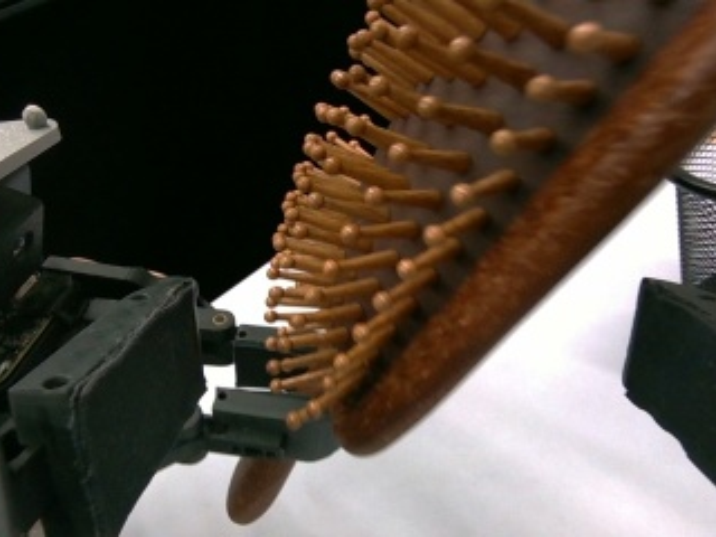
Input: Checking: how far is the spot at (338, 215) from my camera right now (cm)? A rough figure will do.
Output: About 11 cm.
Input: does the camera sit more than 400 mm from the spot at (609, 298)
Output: no
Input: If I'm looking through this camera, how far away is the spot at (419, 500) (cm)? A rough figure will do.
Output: Maybe 22 cm.
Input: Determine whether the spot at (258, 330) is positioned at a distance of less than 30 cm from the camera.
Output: yes
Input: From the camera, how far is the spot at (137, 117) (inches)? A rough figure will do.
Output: Roughly 44 in from the viewpoint.
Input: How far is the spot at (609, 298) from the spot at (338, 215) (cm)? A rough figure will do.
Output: Estimated: 22 cm.
